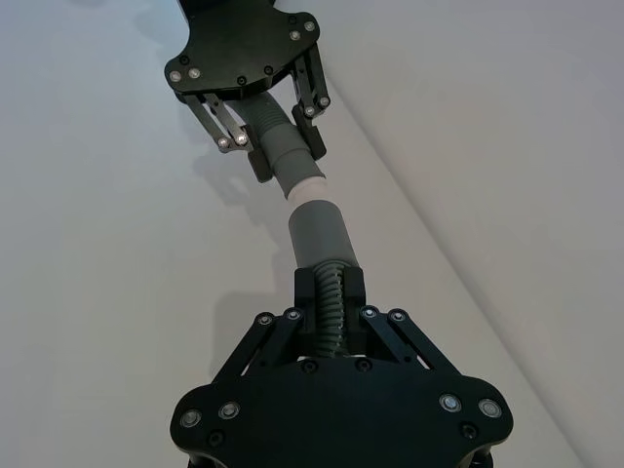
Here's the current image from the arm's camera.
Question: What distance is the collar near (321,232) from the camera at?
[1] 13.8 inches [2] 7.1 inches
Answer: 2

Question: Next, the distance between the point at (100,444) and the collar near (321,232).
[1] 6.4 inches [2] 13.3 inches
Answer: 1

Question: From this vantage point, how far off is the point at (119,354)?
[1] 14.6 inches [2] 9.0 inches
Answer: 2

Question: What's the depth to the point at (599,300)?
[1] 12.8 inches [2] 5.6 inches [3] 8.5 inches
Answer: 1

Question: If I'm looking through this camera, how far away is the point at (261,288)?
[1] 11.4 inches [2] 24.1 inches
Answer: 1

